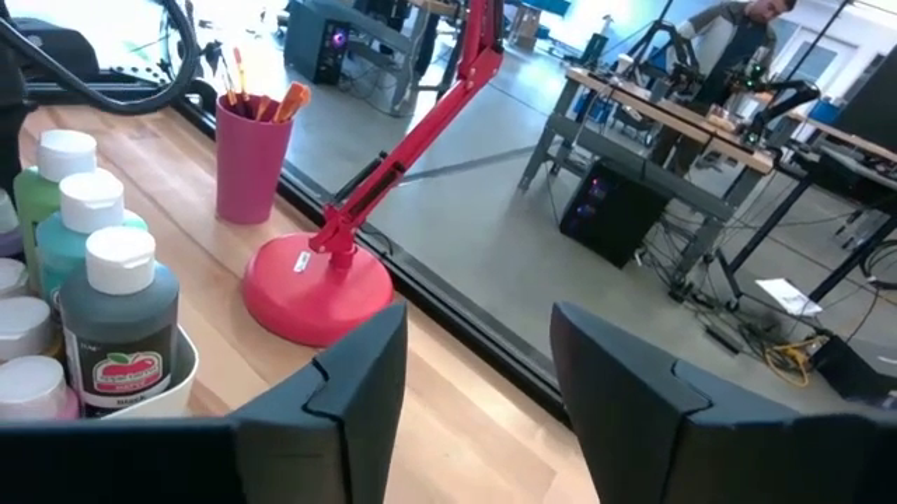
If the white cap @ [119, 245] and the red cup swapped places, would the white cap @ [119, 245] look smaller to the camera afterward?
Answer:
Yes.
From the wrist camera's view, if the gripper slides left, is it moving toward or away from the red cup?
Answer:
Toward.
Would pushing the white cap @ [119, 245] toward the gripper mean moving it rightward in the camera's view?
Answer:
Yes.
